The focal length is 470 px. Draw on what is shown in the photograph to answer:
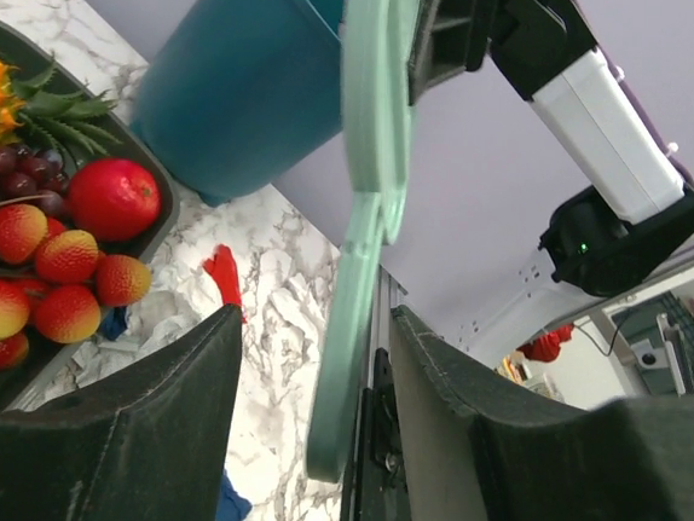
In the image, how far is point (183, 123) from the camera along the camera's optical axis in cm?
52.4

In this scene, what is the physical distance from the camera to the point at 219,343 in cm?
11.6

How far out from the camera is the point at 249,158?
21.89 inches

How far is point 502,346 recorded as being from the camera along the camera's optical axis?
607 millimetres

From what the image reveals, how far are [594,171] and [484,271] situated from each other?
0.508 metres

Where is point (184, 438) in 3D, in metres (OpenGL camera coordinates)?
(-0.030, -0.033, -0.088)

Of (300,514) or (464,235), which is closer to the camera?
(300,514)

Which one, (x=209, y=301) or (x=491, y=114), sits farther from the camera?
(x=491, y=114)

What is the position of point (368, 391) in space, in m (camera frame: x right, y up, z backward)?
(0.030, -0.190, -0.692)

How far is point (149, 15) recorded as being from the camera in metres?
0.662

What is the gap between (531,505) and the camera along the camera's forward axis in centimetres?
5.0

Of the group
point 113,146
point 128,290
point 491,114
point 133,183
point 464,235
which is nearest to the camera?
point 128,290

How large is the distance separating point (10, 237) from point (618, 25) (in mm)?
724

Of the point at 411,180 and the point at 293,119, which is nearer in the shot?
the point at 293,119

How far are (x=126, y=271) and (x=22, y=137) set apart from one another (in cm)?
15.9

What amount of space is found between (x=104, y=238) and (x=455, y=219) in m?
0.594

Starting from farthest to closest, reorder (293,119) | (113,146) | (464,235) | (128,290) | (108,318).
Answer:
(464,235) > (293,119) > (113,146) > (108,318) > (128,290)

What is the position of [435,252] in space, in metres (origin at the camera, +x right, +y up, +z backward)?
(0.166, 0.016, -0.895)

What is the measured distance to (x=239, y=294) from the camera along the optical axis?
0.572 metres

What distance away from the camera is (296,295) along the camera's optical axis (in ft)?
2.190

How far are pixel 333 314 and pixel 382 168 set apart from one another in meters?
0.046

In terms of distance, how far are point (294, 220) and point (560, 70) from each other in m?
0.488

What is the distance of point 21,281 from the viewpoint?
30.7 centimetres
